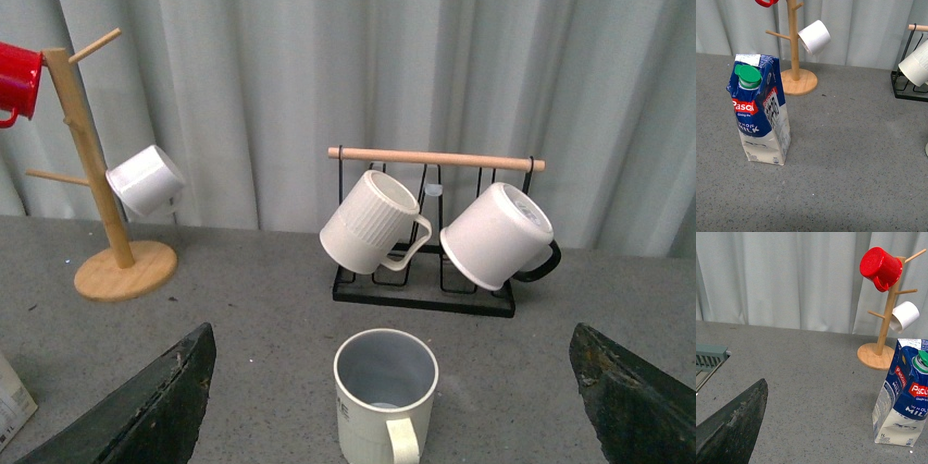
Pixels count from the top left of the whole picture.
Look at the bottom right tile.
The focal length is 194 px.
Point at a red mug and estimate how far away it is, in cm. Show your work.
Pixel: (879, 267)
Opposite edges: (865, 253), (896, 282)
Size in the image = √((896 - 865)² + (282 - 253)²) = 42 px
True size ≈ 9.4 cm
Distance = focal length · true size / size in the image = 194 · 9.4 / 42 = 43.4 cm
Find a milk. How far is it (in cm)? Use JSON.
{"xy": [908, 393], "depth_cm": 27.6}
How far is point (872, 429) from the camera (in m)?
0.394
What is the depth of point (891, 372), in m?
0.343
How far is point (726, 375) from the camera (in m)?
0.502
